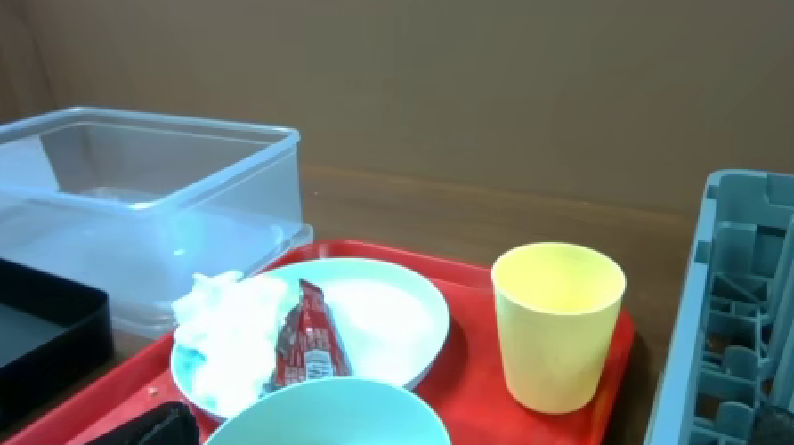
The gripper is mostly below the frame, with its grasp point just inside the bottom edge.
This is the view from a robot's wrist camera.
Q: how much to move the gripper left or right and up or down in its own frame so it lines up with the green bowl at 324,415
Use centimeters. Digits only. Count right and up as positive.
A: -8.0, -15.4
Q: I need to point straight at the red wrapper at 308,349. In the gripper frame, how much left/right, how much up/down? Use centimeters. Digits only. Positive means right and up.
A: -10.3, -15.1
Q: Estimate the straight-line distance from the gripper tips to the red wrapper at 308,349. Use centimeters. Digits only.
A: 28.7
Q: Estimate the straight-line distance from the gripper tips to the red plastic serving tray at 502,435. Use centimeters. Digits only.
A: 25.7
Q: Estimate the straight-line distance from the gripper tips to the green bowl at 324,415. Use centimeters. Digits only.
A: 24.1
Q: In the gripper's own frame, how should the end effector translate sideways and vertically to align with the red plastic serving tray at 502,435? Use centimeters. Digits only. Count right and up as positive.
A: 1.7, -18.1
